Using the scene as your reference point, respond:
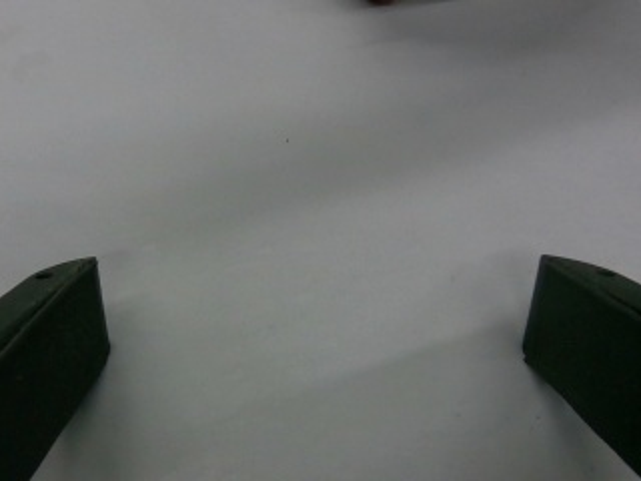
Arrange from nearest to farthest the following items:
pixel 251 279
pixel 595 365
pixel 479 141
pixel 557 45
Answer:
pixel 595 365
pixel 251 279
pixel 479 141
pixel 557 45

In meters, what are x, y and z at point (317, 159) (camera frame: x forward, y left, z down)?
(0.118, 0.001, -0.022)

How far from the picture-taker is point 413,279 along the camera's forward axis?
10.4cm

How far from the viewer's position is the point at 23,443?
0.06 meters

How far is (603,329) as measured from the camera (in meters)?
0.07

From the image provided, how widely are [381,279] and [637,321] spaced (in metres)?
0.05

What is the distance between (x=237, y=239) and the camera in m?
0.10

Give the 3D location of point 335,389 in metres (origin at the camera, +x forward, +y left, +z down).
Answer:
(0.090, -0.003, 0.031)

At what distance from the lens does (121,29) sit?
0.14 metres

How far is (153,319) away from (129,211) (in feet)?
0.10

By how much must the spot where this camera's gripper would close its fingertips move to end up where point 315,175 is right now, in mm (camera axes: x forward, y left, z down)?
(2, 1, -24)

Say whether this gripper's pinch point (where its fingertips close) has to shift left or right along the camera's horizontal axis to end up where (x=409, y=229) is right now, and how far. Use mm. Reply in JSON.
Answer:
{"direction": "right", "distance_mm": 22}

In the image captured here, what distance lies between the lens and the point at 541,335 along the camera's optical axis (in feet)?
0.27

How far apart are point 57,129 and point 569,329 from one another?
13.1cm

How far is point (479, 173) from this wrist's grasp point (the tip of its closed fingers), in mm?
50

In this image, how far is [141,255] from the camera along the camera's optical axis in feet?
0.33

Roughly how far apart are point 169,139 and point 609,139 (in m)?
0.12

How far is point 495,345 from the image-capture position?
9.8 cm

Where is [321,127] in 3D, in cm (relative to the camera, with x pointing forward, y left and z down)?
(12.3, 0.0, -3.2)

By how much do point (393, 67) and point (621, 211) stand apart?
74 millimetres

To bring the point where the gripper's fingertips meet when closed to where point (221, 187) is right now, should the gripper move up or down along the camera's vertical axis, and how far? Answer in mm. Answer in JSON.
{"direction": "up", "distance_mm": 20}

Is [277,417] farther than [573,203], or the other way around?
[573,203]

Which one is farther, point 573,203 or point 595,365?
point 573,203

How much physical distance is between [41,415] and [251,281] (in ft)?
0.16

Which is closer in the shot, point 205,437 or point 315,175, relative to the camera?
point 205,437

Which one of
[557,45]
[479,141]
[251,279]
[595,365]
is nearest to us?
[595,365]

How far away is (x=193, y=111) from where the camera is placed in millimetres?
122
